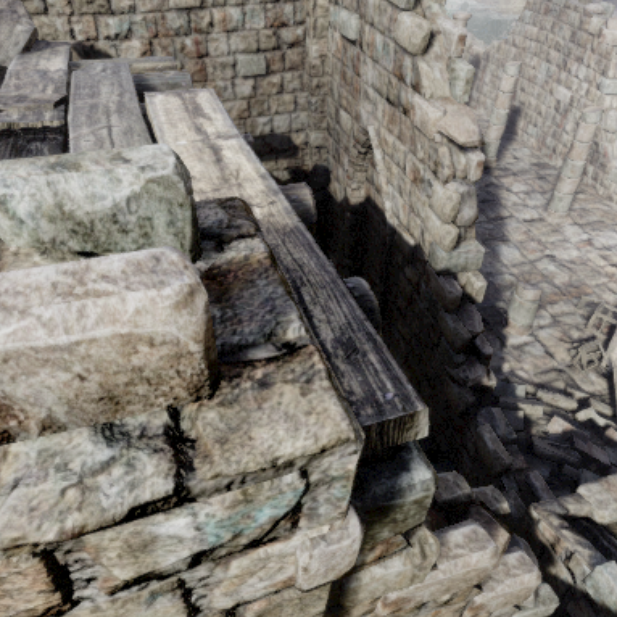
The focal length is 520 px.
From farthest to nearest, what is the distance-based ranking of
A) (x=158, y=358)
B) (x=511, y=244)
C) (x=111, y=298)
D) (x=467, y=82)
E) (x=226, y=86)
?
(x=511, y=244), (x=226, y=86), (x=467, y=82), (x=158, y=358), (x=111, y=298)

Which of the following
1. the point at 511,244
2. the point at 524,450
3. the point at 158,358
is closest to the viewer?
the point at 158,358

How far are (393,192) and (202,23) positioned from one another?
4.82 m

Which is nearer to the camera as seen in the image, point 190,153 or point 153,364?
point 153,364

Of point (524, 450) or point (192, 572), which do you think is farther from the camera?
point (524, 450)

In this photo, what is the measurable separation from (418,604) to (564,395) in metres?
7.93

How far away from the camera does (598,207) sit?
1577 cm

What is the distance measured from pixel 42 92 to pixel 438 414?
7004mm

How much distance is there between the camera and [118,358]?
1.16 m

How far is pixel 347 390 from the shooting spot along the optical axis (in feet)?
6.88

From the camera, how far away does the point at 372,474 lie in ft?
7.25

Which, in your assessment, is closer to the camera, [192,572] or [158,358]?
[158,358]

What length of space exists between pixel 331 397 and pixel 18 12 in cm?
884

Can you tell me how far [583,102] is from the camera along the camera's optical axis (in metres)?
16.3

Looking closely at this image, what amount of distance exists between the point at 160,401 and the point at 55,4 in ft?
32.3

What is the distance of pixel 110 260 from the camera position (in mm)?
1205

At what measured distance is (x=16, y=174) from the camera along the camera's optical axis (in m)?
1.46

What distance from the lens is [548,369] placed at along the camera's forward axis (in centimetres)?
1054

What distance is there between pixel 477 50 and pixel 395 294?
16.2 m

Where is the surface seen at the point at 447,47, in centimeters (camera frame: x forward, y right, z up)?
(709, 194, 362)

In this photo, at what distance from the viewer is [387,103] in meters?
8.18

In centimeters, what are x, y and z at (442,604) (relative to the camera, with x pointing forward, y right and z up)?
(363, 95, -210)

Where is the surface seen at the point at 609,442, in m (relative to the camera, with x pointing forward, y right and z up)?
(8.80, 5.26, -2.33)
